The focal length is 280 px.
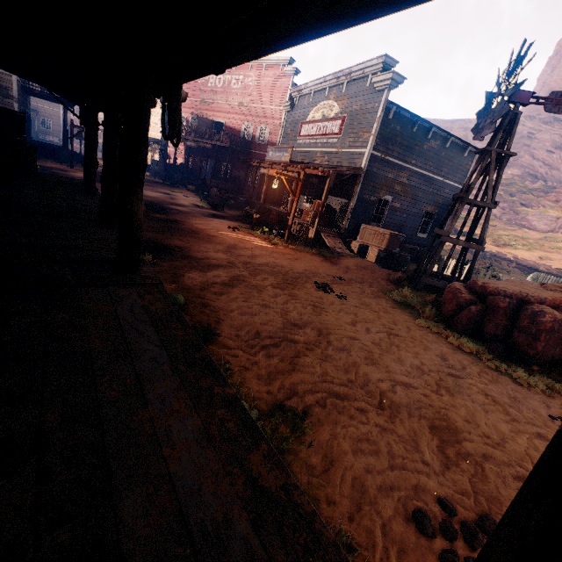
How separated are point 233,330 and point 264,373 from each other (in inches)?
47.1

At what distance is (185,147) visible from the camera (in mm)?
32938

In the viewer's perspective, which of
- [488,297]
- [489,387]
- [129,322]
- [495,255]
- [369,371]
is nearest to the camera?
[129,322]

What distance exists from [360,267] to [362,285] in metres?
2.15

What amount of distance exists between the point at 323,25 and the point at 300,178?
1193 cm

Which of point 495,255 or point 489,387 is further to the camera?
point 495,255

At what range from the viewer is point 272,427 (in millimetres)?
3205

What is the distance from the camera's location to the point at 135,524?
1.30 metres

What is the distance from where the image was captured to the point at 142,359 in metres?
2.33

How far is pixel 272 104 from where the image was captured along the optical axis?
26.1 meters

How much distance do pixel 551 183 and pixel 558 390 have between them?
6944 cm

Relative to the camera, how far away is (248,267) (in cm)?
865

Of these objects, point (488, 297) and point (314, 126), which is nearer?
point (488, 297)

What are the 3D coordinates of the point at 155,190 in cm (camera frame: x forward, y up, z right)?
(2059, 660, -917)

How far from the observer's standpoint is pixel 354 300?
807 centimetres

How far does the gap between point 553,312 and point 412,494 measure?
596 centimetres

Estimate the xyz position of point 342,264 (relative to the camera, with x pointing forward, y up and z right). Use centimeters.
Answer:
(1176, 68, 259)

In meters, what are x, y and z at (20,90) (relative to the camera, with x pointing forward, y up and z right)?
(20.53, 13.89, -19.02)

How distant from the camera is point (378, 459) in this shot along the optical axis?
316 cm

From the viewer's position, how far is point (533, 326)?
6.28 m

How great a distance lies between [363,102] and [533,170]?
65.0 metres

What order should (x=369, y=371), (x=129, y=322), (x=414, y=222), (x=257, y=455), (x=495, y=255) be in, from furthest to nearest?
(x=495, y=255), (x=414, y=222), (x=369, y=371), (x=129, y=322), (x=257, y=455)

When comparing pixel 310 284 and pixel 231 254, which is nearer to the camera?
pixel 310 284
